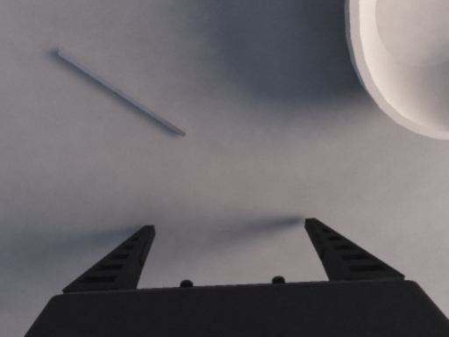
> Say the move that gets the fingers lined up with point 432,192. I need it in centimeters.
The offset is 11.8 cm to the right and 1.9 cm up.
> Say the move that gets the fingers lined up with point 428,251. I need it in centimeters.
The offset is 13.1 cm to the right and 2.6 cm down.
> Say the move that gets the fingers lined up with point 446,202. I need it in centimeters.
The offset is 12.9 cm to the right and 1.2 cm up.
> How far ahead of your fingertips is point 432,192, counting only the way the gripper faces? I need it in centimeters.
It's 0.5 cm.
